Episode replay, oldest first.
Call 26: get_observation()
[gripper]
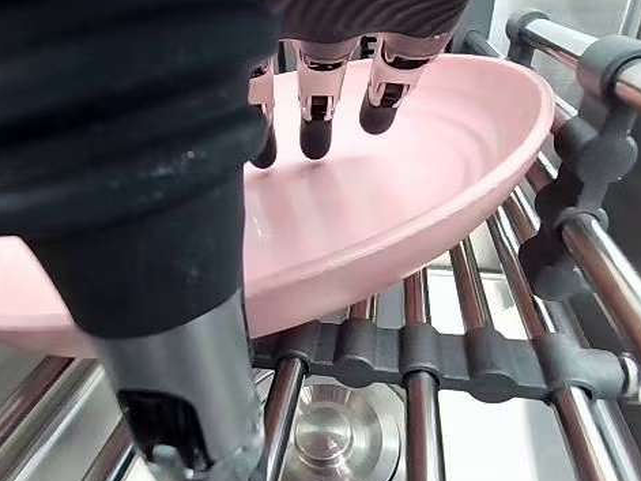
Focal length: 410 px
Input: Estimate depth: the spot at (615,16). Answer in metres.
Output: roughly 0.379 metres
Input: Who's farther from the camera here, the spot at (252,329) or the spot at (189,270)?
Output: the spot at (252,329)
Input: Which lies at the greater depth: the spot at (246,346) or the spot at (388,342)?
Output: the spot at (388,342)
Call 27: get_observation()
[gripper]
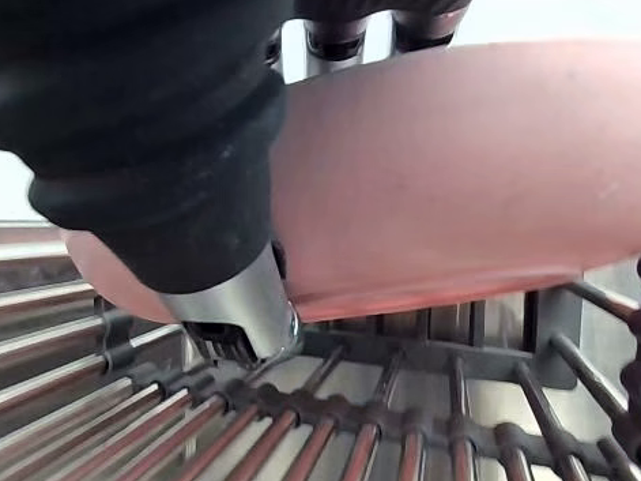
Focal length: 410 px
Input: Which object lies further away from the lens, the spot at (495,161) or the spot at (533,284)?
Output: the spot at (533,284)
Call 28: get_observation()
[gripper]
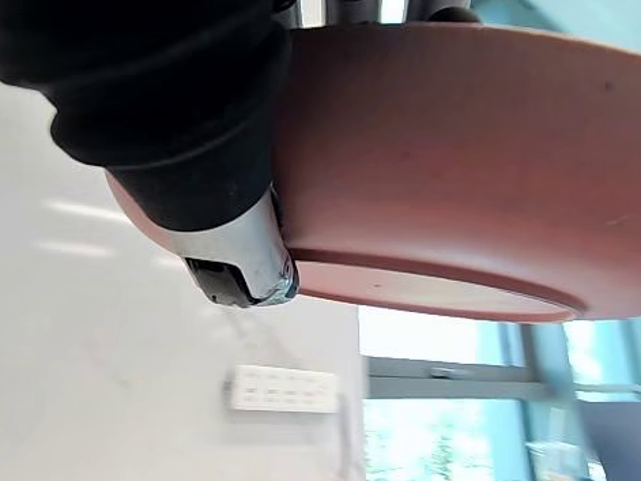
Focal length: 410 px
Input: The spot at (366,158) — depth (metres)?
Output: roughly 0.084 metres
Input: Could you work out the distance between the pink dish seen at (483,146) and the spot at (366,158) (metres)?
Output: roughly 0.021 metres
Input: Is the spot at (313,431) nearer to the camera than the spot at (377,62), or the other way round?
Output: the spot at (377,62)
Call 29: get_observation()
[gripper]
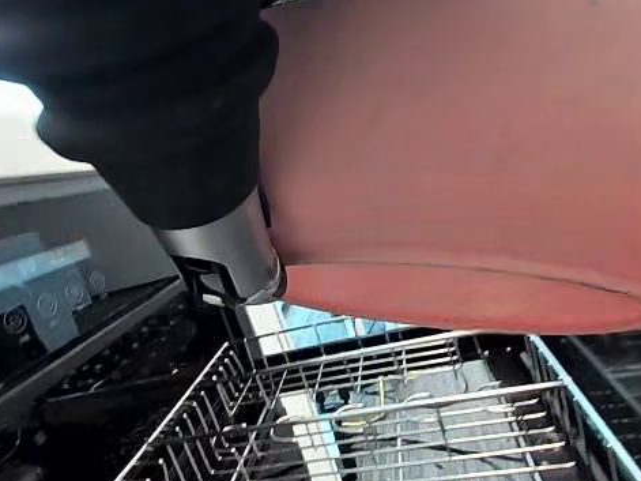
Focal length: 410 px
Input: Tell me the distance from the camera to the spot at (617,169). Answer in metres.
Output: roughly 0.066 metres
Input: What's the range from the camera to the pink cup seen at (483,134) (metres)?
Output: roughly 0.065 metres
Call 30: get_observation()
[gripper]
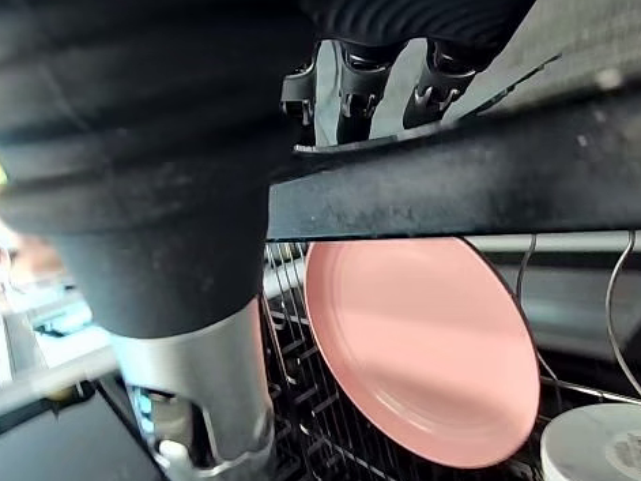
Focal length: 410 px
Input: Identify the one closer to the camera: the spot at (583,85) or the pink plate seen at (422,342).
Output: the spot at (583,85)
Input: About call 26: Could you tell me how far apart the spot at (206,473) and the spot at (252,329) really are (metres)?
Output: roughly 0.025 metres
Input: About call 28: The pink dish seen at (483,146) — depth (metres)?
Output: roughly 0.081 metres
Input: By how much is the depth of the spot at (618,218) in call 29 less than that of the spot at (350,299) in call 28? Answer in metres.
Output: 0.201 metres
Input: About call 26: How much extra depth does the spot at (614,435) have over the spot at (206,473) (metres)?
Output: roughly 0.043 metres
